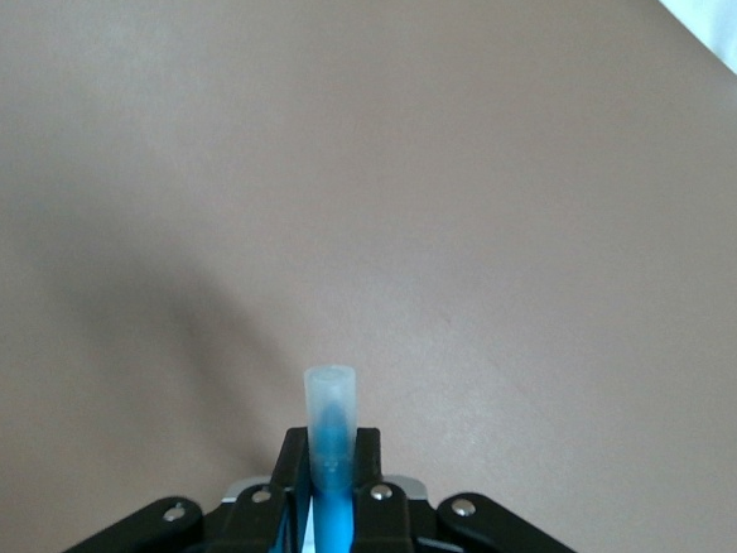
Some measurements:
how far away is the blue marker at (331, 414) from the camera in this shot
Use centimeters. The blue marker at (331, 414) sits about 14.3 centimeters away.
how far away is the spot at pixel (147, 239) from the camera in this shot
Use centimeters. The spot at pixel (147, 239) sits about 33.5 centimeters away.
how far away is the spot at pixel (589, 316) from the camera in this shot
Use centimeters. The spot at pixel (589, 316) sits about 37.0 centimeters away.
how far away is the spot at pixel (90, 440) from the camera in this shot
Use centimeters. The spot at pixel (90, 440) sits about 31.8 centimeters away.
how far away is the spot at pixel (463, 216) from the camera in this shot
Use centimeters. The spot at pixel (463, 216) sits about 36.5 centimeters away.
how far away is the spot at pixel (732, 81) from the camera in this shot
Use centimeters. The spot at pixel (732, 81) sits about 40.5 centimeters away.
